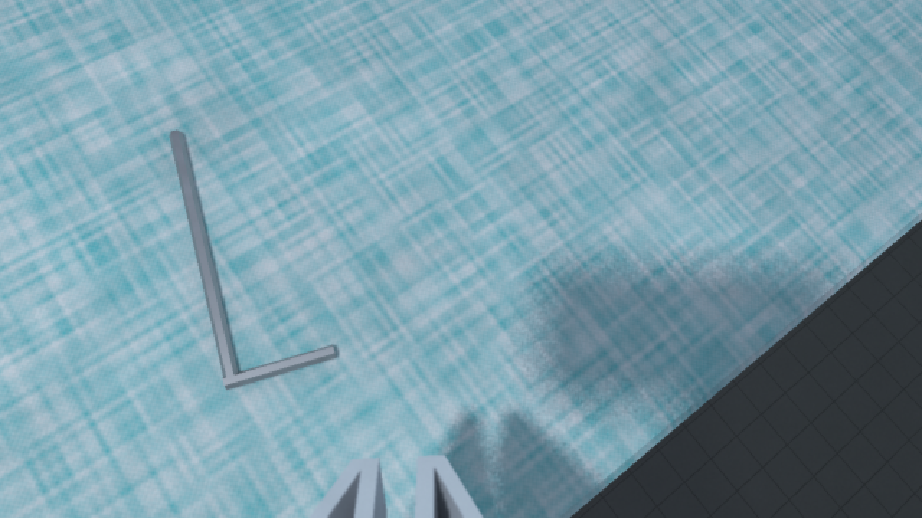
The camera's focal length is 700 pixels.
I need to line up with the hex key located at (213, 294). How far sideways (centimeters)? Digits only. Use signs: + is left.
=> 5.3
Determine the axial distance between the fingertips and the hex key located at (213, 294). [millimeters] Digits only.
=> 78
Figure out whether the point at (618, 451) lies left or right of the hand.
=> right
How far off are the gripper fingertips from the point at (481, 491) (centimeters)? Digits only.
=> 7.2
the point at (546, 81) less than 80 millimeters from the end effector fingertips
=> no
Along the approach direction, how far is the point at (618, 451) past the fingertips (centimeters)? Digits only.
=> 5.3
